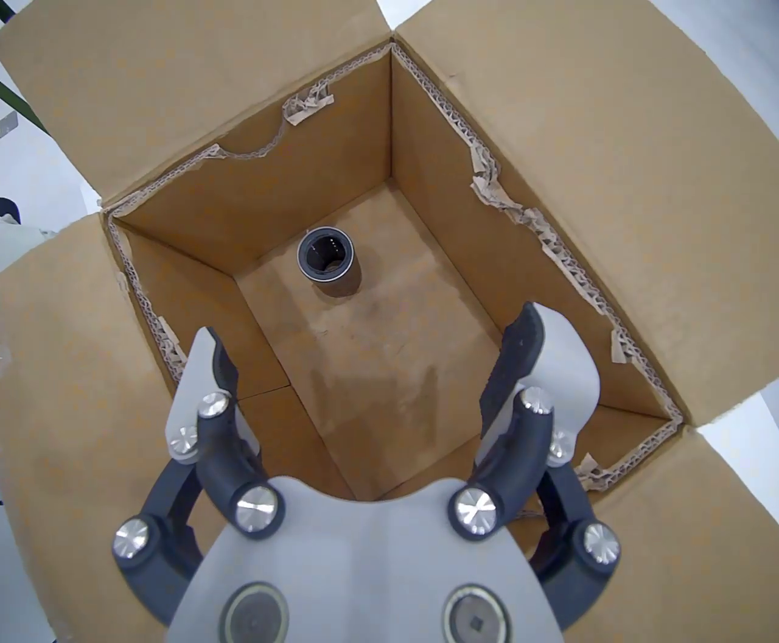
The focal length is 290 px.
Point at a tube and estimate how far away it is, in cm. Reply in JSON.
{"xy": [325, 255], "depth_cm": 28.6}
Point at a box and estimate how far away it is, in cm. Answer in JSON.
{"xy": [548, 152], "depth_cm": 15.7}
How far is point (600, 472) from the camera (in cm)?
14.4
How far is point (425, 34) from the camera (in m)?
0.18
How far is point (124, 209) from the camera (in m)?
0.18
